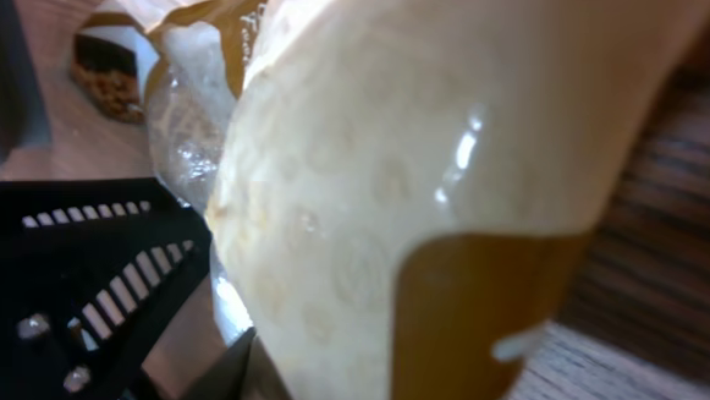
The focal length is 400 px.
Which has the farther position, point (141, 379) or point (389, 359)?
point (141, 379)

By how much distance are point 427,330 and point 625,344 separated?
54 millimetres

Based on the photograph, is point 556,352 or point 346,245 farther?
point 556,352

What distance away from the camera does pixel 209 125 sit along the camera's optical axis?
0.372 ft

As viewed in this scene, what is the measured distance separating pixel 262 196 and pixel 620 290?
0.246 feet

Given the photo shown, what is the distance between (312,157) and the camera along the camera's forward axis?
6.6 cm

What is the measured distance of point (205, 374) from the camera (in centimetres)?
6.8

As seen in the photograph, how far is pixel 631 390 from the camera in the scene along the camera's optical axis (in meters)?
0.09

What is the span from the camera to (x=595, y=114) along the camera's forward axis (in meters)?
0.06

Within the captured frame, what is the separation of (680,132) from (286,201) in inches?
2.70

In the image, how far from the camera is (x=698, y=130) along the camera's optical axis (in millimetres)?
68

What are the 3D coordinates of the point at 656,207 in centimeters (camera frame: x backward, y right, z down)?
(-7.5, 5.6, 0.1)

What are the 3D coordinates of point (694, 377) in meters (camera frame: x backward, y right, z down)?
(-0.079, 0.066, 0.035)

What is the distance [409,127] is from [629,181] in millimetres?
47

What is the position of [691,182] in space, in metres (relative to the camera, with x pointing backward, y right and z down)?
(-0.071, 0.058, -0.003)

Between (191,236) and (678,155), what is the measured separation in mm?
126

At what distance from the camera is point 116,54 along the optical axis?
11.6 cm

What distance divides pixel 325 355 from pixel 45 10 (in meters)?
0.31

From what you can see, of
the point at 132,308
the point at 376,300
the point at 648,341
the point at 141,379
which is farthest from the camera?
the point at 141,379

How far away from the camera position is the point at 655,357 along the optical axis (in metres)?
0.08

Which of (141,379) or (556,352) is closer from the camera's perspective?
(556,352)

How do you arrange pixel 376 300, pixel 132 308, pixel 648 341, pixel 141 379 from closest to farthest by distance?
1. pixel 376 300
2. pixel 648 341
3. pixel 132 308
4. pixel 141 379

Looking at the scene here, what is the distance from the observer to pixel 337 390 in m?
0.07
